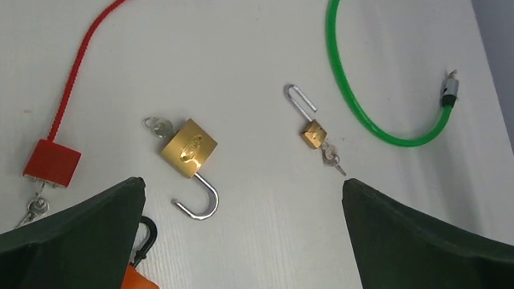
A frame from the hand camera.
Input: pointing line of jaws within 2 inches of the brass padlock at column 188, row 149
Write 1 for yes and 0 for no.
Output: 0
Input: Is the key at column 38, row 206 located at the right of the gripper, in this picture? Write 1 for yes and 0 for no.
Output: 0
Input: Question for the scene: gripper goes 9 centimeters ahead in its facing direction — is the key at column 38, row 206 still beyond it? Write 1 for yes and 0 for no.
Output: 0
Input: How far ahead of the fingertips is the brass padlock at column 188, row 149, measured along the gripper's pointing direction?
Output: The brass padlock at column 188, row 149 is 123 millimeters ahead.
